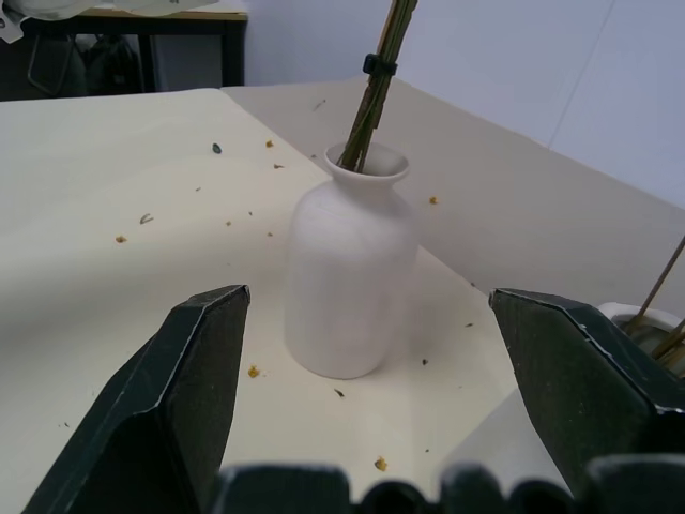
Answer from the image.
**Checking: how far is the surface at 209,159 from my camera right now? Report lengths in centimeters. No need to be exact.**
Close to 51 centimeters.

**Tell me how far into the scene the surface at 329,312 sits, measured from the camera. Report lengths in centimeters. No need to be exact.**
24 centimeters or so.

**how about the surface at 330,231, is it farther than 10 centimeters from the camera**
yes

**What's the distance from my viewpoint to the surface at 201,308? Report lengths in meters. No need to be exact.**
The camera is 0.08 meters from the surface at 201,308.

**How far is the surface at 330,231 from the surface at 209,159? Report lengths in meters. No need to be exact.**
Somewhere around 0.35 meters.

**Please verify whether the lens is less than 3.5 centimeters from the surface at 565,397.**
no

